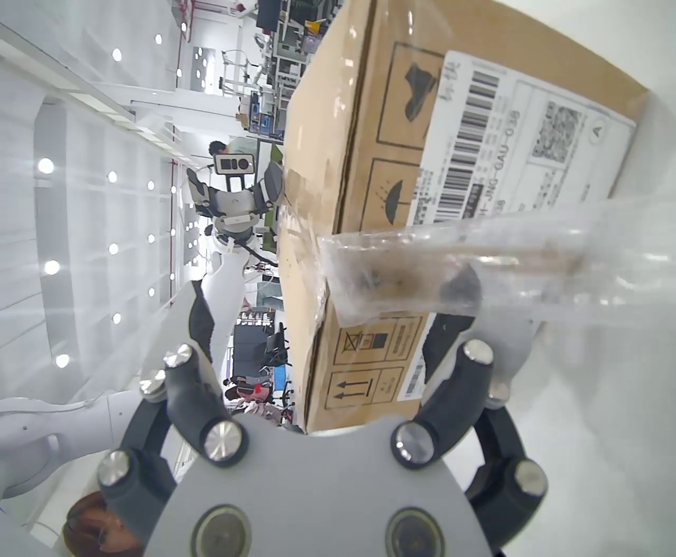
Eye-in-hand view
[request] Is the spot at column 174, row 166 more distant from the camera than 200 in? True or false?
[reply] True
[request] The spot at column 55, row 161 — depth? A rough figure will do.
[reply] 356 cm
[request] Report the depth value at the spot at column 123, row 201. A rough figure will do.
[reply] 521 cm
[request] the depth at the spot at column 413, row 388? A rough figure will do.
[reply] 16 cm
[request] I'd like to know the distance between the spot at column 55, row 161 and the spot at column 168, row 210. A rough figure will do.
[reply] 328 cm
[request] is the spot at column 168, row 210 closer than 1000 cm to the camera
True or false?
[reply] True
